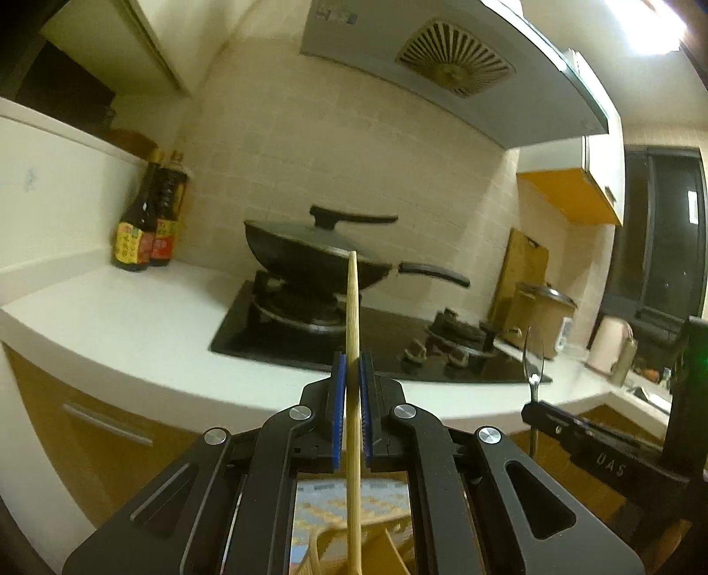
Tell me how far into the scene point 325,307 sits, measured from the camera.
approx. 20.8 in
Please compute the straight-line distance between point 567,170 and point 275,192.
approx. 40.6 in
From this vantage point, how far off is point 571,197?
approx. 34.3 in
